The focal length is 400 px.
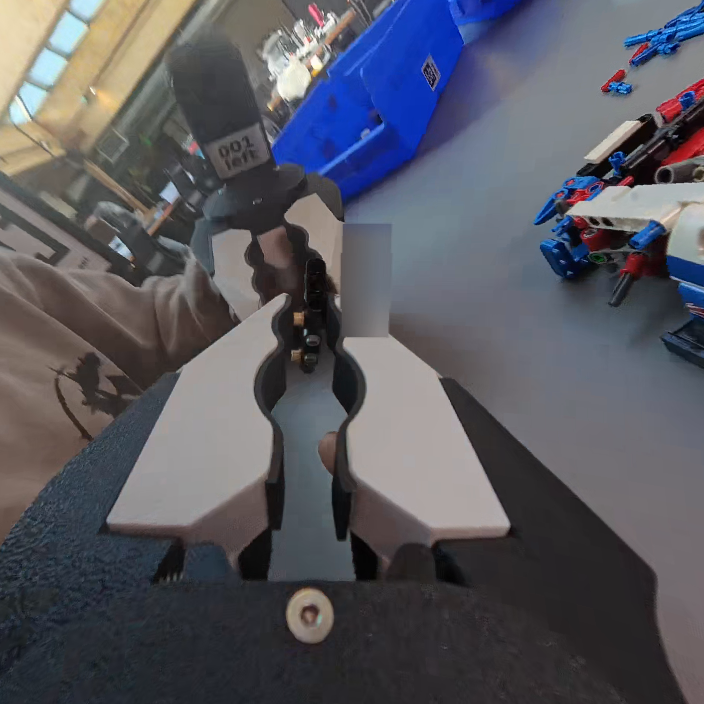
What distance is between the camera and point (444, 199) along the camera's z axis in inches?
13.26

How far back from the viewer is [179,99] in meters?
0.212

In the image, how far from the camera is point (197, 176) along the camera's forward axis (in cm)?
468.7

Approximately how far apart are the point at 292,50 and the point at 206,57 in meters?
5.042

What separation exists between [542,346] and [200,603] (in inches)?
7.12

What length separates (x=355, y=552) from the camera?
7.45 inches

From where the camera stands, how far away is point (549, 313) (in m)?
0.202

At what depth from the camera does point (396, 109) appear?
16.42 inches

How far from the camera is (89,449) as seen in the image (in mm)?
72

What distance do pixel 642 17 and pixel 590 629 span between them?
0.407m

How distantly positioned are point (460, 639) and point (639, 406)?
0.135 m

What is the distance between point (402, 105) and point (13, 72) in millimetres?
5749

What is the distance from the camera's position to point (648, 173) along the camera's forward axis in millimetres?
175

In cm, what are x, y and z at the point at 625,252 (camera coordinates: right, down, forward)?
(10.7, -4.1, 17.1)

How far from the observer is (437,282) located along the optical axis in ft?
0.910

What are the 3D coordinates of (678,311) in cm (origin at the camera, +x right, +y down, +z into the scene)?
(12.0, -1.6, 16.4)

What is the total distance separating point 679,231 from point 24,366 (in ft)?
1.212

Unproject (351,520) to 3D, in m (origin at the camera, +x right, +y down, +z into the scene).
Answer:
(-0.001, 0.032, 0.079)
